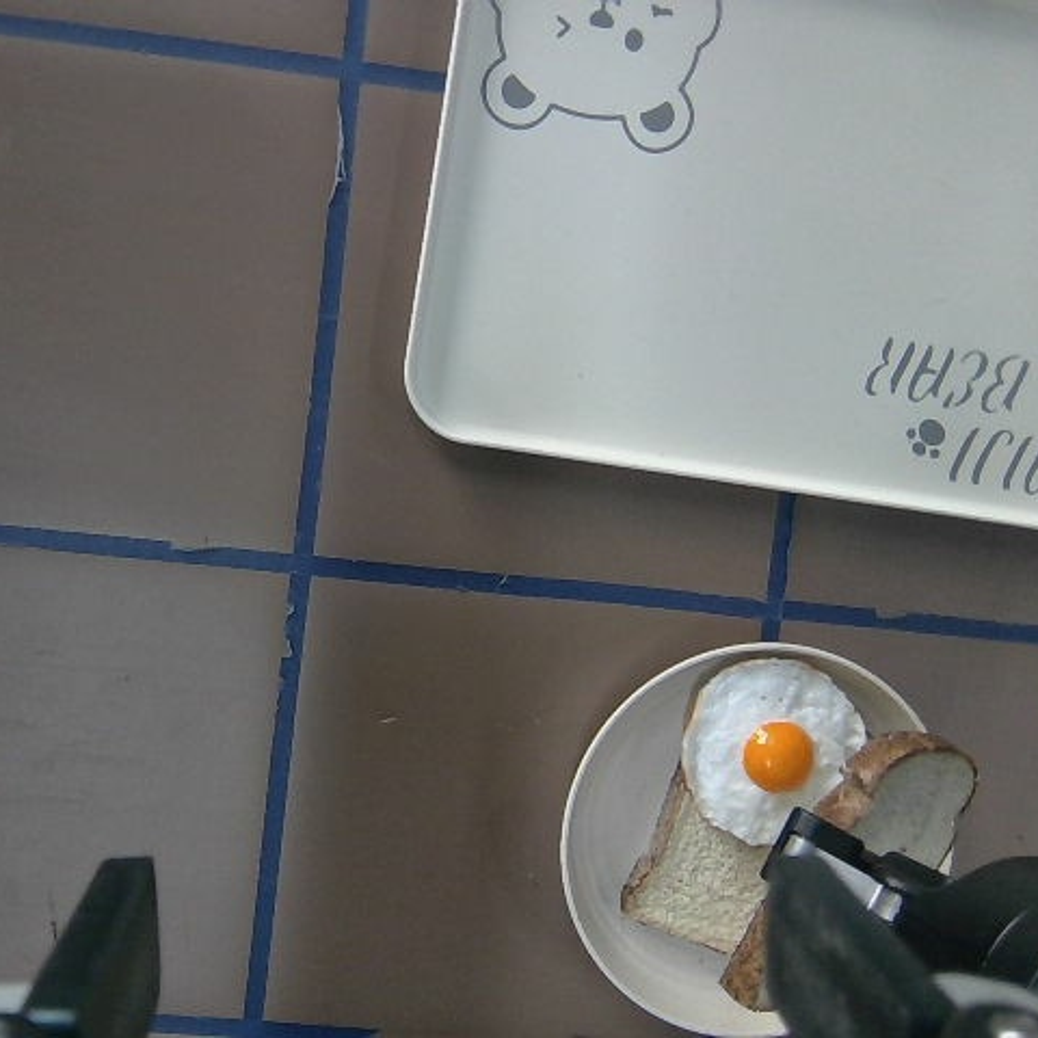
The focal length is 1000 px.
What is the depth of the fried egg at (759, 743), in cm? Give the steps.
True span ≈ 8.8 cm
Edges: (695, 800), (830, 682)
Apparent span = √((830 − 695)² + (800 − 682)²) = 179 px
Distance from the camera = focal length × true span / apparent span = 1000 × 8.8 / 179 = 49.2 cm
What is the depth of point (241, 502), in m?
0.489
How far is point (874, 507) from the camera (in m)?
0.510
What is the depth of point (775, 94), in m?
0.490
